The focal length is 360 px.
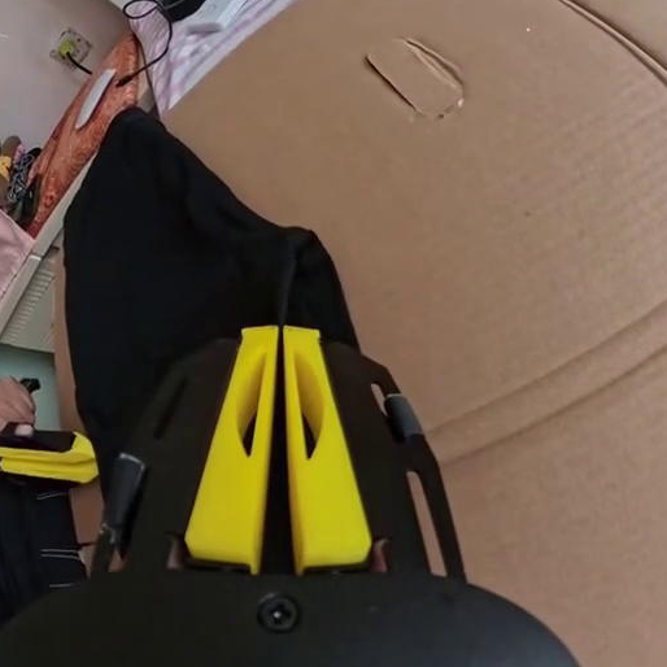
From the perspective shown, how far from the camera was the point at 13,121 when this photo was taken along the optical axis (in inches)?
36.63

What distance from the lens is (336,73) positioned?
1.089 feet

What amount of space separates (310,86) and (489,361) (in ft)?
1.096

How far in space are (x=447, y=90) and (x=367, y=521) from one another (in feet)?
1.101

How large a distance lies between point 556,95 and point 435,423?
270mm

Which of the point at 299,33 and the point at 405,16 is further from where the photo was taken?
the point at 299,33

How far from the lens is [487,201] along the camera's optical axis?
0.800ft

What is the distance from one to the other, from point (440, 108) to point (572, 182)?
0.417 feet

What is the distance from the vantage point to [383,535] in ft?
0.205

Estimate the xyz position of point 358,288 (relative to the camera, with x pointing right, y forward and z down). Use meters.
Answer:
(0.020, 0.278, -0.034)

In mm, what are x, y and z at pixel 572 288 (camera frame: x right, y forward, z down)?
(155, 209, -28)

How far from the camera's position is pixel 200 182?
344 millimetres

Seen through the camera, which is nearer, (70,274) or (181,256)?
(181,256)

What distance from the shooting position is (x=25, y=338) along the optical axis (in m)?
1.230

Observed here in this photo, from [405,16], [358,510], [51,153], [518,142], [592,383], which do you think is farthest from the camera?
[51,153]

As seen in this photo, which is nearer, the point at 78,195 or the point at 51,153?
the point at 78,195

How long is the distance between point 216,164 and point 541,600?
50.6 cm

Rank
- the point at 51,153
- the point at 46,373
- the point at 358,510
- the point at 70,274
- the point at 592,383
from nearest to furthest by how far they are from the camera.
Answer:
the point at 358,510, the point at 592,383, the point at 70,274, the point at 51,153, the point at 46,373

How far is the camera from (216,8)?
0.481 m

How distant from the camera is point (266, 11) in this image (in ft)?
1.421

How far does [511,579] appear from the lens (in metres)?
0.189

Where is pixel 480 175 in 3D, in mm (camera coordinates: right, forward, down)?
(113, 248, -116)

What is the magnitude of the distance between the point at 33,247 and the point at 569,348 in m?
1.299
